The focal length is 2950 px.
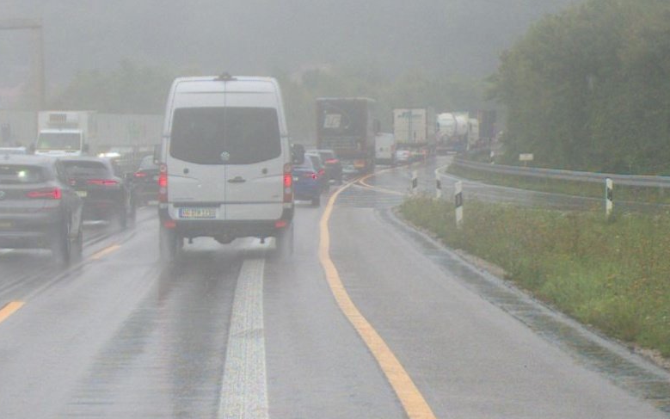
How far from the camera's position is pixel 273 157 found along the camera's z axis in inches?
1643

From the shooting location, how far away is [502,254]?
1760 inches

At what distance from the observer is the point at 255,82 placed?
41.8m

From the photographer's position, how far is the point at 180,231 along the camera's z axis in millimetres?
41553

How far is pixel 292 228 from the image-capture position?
41.7 metres

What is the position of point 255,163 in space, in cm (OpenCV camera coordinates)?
(-113, -66, 4171)

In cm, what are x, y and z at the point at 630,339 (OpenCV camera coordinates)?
(264, 115, 2645)

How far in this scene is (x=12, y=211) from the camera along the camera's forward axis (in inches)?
1591

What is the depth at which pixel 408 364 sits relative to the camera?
71.4 feet

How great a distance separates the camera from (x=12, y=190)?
133ft

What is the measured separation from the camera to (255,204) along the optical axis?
41.7m
